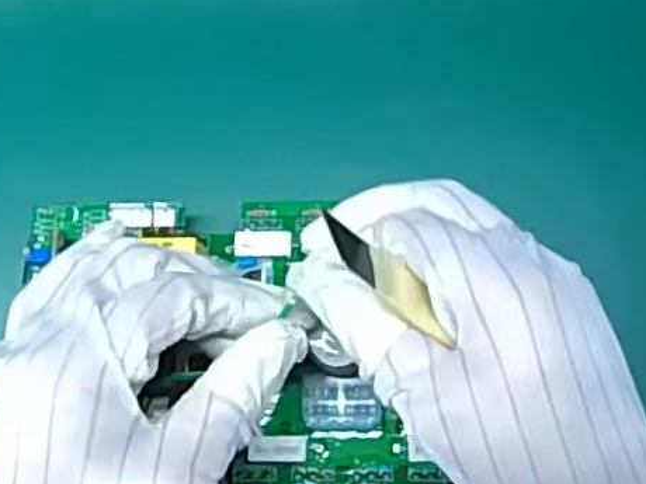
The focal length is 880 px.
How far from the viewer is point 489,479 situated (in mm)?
241

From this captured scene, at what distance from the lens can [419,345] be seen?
25.7cm

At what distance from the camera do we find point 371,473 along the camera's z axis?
0.331 m

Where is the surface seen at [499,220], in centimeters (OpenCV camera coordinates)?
(5.6, -0.6, 27.4)

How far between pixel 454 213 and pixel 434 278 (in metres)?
0.032

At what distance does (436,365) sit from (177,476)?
7.8cm

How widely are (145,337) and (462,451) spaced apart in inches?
3.80

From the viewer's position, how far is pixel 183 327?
0.268 meters

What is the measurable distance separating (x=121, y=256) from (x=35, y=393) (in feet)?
0.176

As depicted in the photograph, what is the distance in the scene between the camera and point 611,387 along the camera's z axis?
0.249 metres

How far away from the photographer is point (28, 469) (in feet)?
0.806

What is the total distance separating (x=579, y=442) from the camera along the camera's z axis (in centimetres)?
23.5

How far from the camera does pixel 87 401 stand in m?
0.248

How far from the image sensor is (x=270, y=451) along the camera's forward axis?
1.081 ft

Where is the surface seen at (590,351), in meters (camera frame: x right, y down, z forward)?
(0.077, 0.032, 0.248)

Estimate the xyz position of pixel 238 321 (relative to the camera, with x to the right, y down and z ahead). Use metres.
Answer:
(-0.026, 0.026, 0.280)
